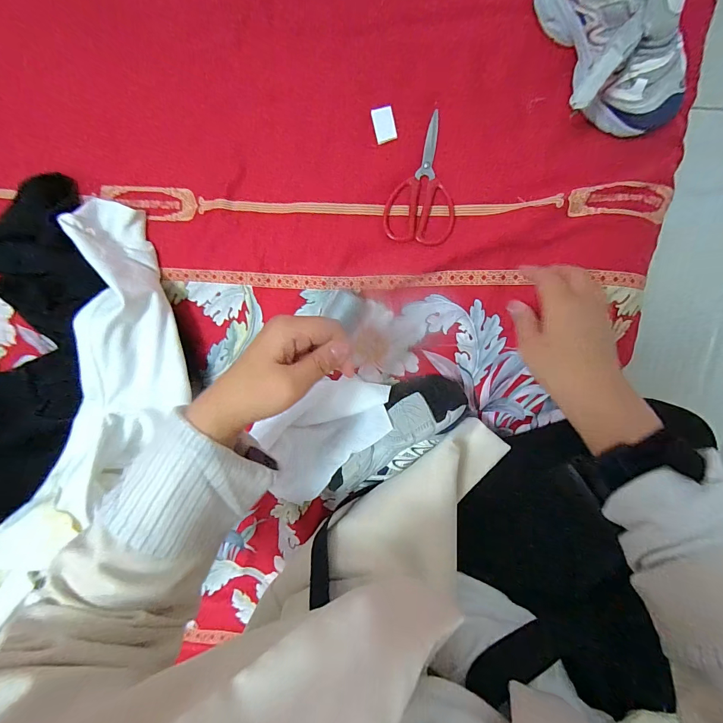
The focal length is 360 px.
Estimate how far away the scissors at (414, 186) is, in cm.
42.0
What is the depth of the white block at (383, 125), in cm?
41.5
